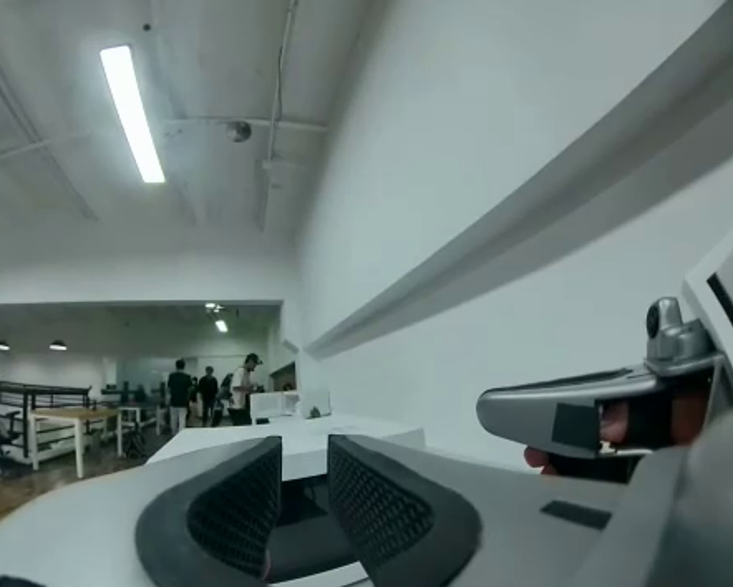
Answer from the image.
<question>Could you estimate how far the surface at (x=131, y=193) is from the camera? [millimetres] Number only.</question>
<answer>2035</answer>
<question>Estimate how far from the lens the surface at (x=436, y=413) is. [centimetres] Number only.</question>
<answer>104.3</answer>
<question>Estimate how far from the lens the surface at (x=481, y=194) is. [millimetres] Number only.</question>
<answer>693</answer>
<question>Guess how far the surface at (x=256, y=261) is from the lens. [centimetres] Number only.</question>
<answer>287.4</answer>
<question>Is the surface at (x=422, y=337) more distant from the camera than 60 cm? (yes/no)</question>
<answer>Yes.</answer>
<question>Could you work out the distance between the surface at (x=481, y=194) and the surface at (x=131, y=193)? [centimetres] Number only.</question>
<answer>340.1</answer>
